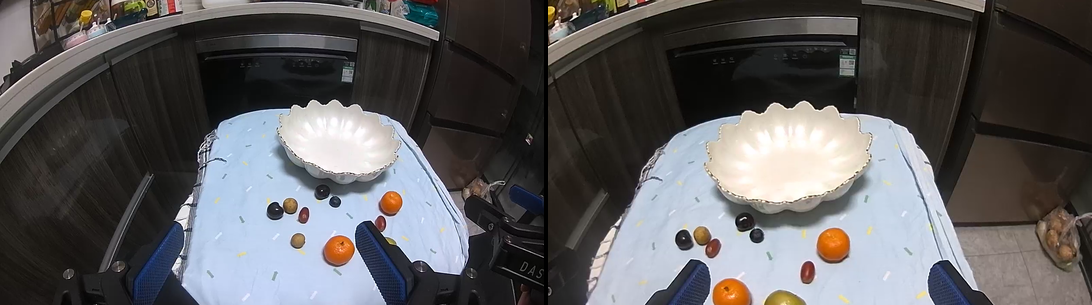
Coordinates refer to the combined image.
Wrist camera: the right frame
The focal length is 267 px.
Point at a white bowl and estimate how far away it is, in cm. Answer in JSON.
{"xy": [789, 161], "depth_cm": 49.5}
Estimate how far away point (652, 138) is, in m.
0.72
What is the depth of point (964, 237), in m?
0.92
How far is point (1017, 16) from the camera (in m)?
0.42
